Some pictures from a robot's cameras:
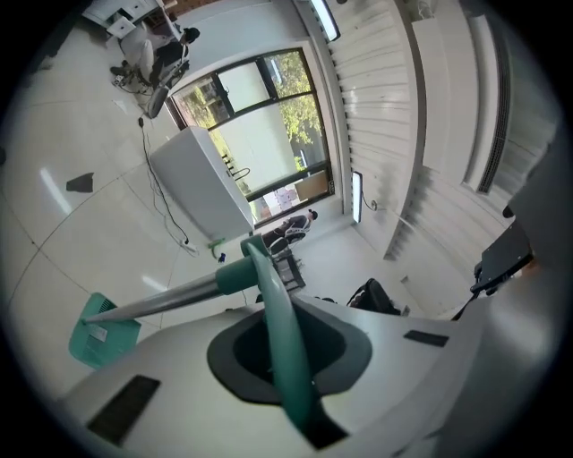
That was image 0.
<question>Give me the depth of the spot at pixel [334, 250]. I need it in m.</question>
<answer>5.66 metres</answer>
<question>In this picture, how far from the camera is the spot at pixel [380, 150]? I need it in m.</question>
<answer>3.05 metres</answer>
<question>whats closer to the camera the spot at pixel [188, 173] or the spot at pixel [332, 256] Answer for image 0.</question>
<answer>the spot at pixel [188, 173]</answer>
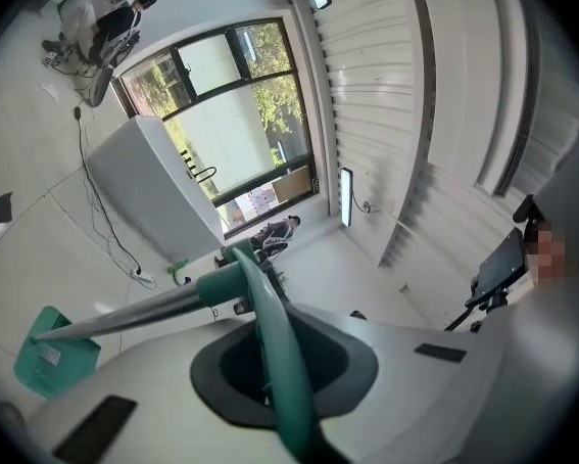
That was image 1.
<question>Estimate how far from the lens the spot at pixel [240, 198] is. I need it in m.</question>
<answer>4.89 metres</answer>
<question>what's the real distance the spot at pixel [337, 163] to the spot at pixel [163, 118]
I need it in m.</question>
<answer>5.19 metres</answer>
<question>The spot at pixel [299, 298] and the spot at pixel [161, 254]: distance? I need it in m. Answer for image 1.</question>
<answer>4.18 metres</answer>
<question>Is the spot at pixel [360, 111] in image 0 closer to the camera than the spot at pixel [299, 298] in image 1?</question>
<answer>yes</answer>
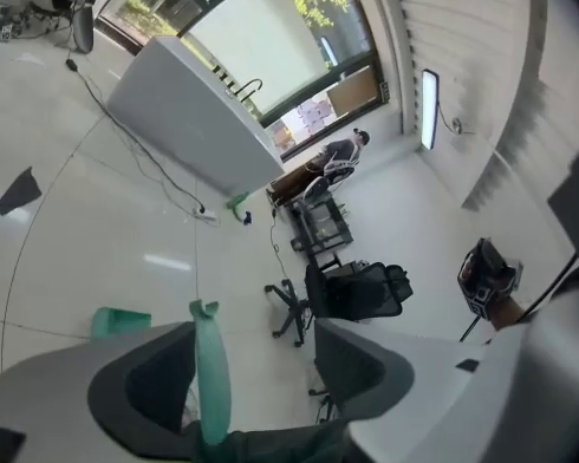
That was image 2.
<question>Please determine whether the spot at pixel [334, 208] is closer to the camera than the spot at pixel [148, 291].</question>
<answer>no</answer>
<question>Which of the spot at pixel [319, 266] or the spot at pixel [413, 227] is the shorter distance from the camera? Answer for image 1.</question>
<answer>the spot at pixel [413, 227]</answer>
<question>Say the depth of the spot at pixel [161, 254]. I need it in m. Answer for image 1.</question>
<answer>2.02 metres</answer>
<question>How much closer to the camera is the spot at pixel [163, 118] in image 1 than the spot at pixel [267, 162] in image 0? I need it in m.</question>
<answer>2.01 metres</answer>
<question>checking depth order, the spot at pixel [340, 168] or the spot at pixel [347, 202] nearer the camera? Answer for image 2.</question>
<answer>the spot at pixel [340, 168]</answer>
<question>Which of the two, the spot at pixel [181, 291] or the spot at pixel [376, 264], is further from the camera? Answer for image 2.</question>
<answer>the spot at pixel [376, 264]</answer>
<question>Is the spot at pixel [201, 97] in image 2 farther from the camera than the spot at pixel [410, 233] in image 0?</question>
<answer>no</answer>
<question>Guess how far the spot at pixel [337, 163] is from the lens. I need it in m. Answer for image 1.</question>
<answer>4.85 metres</answer>
